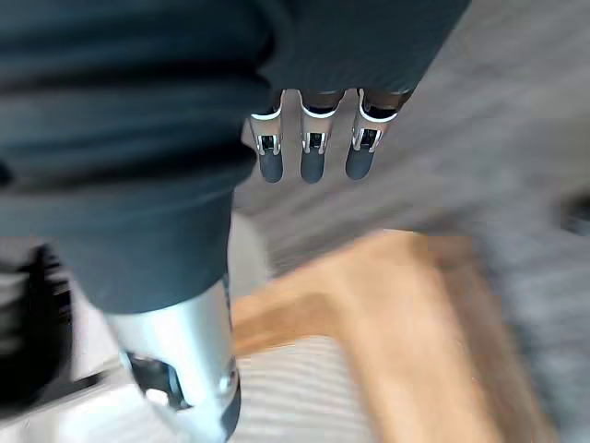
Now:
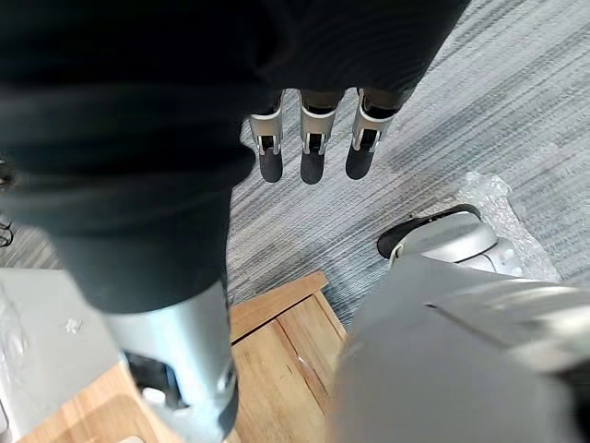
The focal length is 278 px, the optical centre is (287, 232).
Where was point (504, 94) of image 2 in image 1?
out of view
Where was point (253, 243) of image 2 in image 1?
[390, 188]
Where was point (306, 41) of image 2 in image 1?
on the gripper
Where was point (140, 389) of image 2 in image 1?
on the gripper
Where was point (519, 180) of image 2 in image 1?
out of view
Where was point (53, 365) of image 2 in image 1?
hidden
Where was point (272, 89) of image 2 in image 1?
on the gripper
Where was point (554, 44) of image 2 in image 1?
out of view
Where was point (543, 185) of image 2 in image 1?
out of view
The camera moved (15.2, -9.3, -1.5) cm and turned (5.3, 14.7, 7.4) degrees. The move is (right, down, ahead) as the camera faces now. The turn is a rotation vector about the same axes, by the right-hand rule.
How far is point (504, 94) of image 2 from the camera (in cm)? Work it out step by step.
In image 1: out of view, so can't triangulate
Depth by eye: about 52.3 cm
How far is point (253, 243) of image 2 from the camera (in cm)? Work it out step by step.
In image 1: (390, 188)
Lens distortion: small
Without the rotation = (390, 188) rotated by (-5.3, -14.7, -7.4) degrees = (309, 208)
Parallax in x = 309 - 253 = 56 px
Pixels from centre = 309 - 287 = 22 px
Depth = (focal length * move right - pixels from centre * move ahead) / parallax = (278 * 15.2 - 22 * (-1.5)) / 56 = (4225.6 - (-33)) / 56 = 4258.6 / 56 = 76.0 cm
